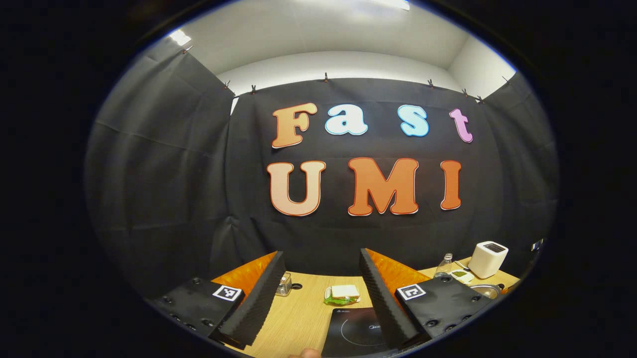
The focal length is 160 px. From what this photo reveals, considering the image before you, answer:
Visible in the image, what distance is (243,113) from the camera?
0.958 m

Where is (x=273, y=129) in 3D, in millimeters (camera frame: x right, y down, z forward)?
(-271, -344, 894)

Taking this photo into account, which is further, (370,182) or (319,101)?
(319,101)

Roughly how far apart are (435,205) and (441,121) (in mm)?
543

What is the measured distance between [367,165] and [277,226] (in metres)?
0.595

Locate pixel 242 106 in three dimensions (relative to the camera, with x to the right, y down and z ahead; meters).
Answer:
(-0.564, -0.622, 0.975)

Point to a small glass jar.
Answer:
[284, 285]

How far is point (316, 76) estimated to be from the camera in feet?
3.267

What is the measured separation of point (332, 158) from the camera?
0.784 meters

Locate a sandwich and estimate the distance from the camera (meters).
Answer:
(342, 293), 0.455 meters

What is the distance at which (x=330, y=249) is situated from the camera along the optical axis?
74.6 cm

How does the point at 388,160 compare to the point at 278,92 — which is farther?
the point at 278,92

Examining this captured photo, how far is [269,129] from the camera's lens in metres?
0.902

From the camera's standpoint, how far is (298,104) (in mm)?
881

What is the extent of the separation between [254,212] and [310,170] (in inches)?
17.15

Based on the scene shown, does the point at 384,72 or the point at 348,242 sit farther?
the point at 384,72

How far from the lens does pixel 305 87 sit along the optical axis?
897mm

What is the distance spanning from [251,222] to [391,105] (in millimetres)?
1119

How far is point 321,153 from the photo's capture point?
0.801 metres
